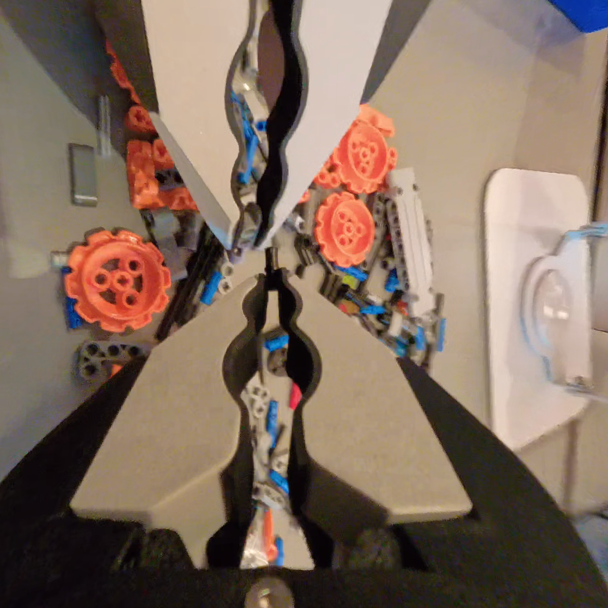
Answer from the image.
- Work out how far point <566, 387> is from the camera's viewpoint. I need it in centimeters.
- 37.5cm
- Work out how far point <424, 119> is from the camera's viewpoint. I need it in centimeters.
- 28.6cm
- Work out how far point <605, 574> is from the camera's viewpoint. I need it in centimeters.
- 33.6cm
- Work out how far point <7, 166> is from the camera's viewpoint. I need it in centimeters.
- 14.6cm
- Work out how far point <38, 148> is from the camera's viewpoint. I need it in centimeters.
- 15.2cm
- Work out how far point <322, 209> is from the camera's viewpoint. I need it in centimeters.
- 22.4cm
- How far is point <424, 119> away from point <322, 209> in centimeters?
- 11.7cm
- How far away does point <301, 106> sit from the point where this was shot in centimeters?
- 12.3cm
